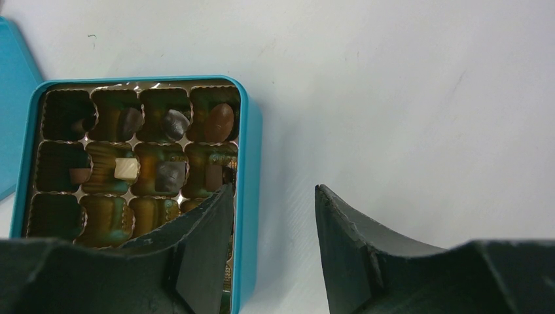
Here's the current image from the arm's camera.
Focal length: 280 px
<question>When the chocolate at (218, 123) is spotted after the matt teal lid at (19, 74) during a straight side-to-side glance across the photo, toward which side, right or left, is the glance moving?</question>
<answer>right</answer>
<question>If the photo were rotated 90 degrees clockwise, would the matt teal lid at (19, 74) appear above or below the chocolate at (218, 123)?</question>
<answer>above</answer>
